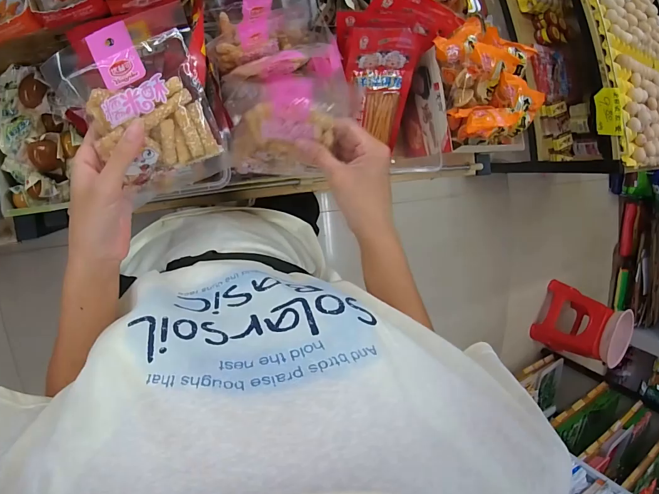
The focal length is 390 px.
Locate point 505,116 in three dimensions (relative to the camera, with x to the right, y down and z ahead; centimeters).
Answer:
(25.8, -17.4, 48.3)

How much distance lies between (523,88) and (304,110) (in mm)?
377

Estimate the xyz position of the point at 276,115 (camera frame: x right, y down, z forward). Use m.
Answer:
(-0.048, -0.125, 0.351)

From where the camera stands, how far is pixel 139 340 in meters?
0.234

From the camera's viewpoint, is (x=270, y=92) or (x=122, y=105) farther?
(x=270, y=92)

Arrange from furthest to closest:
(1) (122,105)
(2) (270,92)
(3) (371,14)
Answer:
(3) (371,14) > (2) (270,92) > (1) (122,105)

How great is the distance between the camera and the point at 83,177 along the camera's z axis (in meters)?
0.263

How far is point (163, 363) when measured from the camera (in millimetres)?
220

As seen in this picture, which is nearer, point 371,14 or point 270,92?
point 270,92

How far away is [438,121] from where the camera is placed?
1.742 feet

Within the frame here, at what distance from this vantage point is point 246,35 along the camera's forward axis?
368 mm

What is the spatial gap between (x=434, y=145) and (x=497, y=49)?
0.179 meters

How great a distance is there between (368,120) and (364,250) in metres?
0.215

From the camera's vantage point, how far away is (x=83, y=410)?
0.634 feet

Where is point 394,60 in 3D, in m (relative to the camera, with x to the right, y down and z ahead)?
(0.097, -0.241, 0.463)

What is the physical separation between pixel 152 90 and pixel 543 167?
145.1 cm

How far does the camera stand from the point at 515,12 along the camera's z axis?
1186 mm

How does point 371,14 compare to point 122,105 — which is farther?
point 371,14

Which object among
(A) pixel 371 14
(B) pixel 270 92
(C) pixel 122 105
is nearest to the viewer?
(C) pixel 122 105

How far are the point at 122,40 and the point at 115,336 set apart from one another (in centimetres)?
23.4

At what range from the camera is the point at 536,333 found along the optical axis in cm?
216.5

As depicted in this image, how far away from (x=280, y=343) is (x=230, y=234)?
0.217 metres

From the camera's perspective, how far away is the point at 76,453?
167 millimetres
